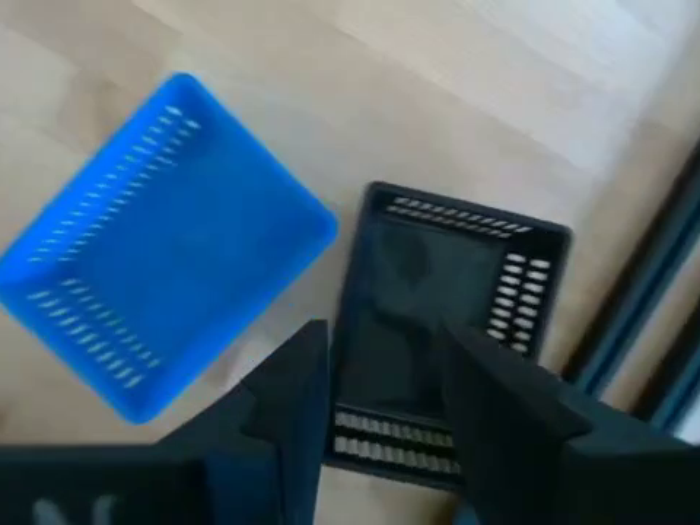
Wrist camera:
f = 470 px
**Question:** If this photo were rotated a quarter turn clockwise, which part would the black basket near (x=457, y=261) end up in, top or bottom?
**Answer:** bottom

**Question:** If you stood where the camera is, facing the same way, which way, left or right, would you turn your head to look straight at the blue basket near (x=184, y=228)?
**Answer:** left

